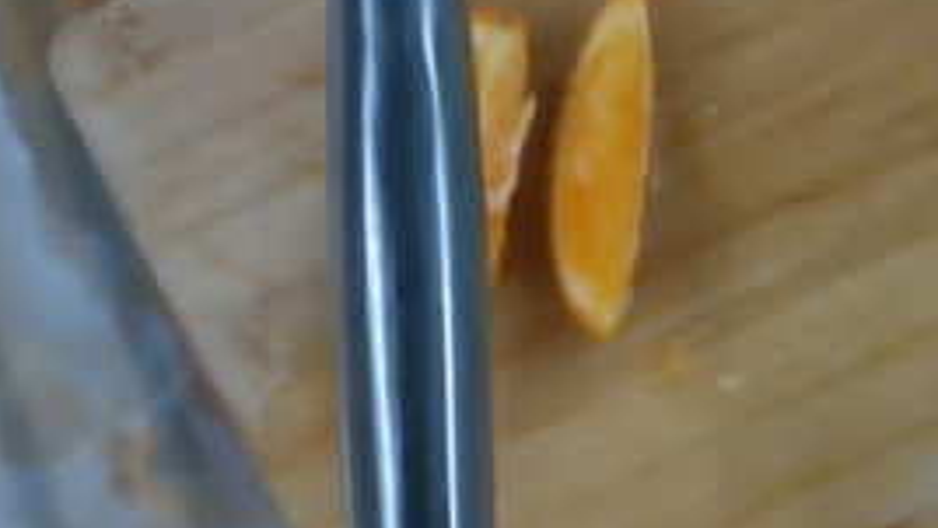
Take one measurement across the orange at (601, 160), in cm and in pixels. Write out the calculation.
True span ≈ 2.2 cm
Endpoints: (554, 157), (648, 164)
Span in the image = sqrt((648 - 554)^2 + (164 - 157)^2) = 94 px
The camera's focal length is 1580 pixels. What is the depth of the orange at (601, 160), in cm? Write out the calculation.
Depth = focal length * true span / span in the image = 1580 * 2.2 / 94 = 37.0 cm
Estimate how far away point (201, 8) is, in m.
0.38
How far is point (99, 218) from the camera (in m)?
0.40
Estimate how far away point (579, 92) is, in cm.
36.5
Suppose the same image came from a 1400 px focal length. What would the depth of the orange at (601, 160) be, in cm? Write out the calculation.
Depth = focal length * true span / span in the image = 1400 * 2.2 / 94 = 32.8 cm
